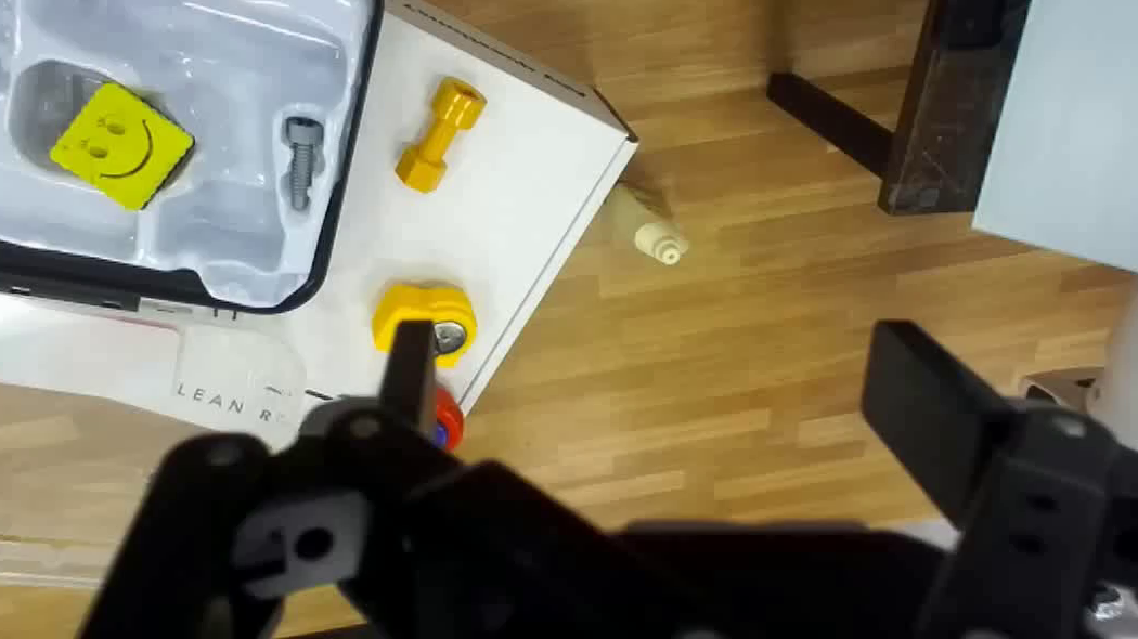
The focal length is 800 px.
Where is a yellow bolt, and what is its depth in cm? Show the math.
Position in the image: (455, 109)
Endpoints: (412, 188), (468, 85)
Apparent size = √((468 − 412)² + (188 − 85)²) = 117 px
True size ≈ 7.1 cm
Depth = focal length × true size ÷ apparent size = 800 × 7.1 ÷ 117 = 48.5 cm
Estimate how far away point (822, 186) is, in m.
0.674
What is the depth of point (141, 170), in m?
0.412
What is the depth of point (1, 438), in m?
0.574
